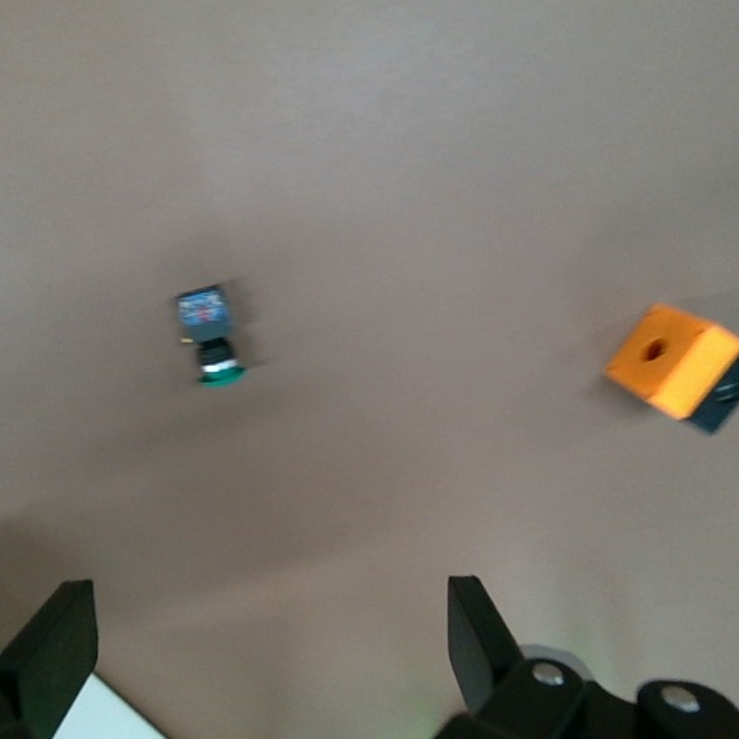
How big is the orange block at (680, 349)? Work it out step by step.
Physical span ≈ 7.5 cm
Endpoints: (643, 399), (704, 319)
Span in pixels = √((704 - 643)² + (399 - 319)²) = 101 px
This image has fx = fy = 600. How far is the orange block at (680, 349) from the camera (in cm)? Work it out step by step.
Depth = focal length · physical span / span in pixels = 600 · 7.5 / 101 = 44.6 cm
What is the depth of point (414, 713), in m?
0.655
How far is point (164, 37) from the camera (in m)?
0.433
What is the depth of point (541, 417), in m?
0.545
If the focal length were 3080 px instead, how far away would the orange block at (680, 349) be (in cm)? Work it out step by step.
Depth = focal length · physical span / span in pixels = 3080 · 7.5 / 101 = 228.7 cm
